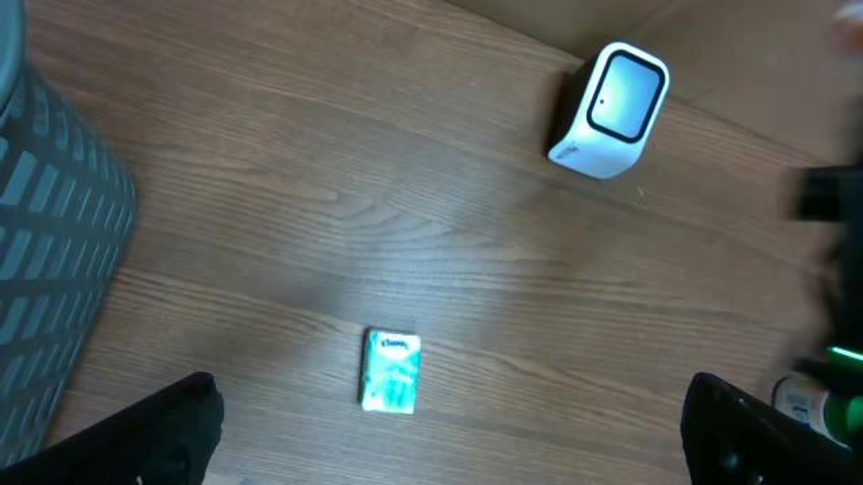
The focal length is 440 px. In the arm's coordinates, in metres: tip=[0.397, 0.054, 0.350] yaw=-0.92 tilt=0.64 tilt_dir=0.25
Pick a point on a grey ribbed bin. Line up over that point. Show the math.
Grey ribbed bin: pixel (68, 196)
Spot straight below the gripper: (330, 318)
Error right in the picture ≈ -0.162 m
Error up in the picture ≈ 0.077 m
Picture right, in the arm's axes = (cos(yaw), sin(yaw)) = (cos(-0.92), sin(-0.92)) = (0.606, -0.796)
Picture up, in the arm's axes = (-sin(yaw), cos(yaw)) = (0.796, 0.606)
Move = error right × picture right + error up × picture up = -0.162 × (0.606, -0.796) + 0.077 × (0.796, 0.606) = (-0.037, 0.176) m
New position = tip + move = (0.397, 0.054) + (-0.037, 0.176) = (0.360, 0.230) m
Distance to move = √((-0.037)² + 0.176²) = 0.180 m
Already lined up (within 0.02 m)? 0.180 ≥ 0.02, so no
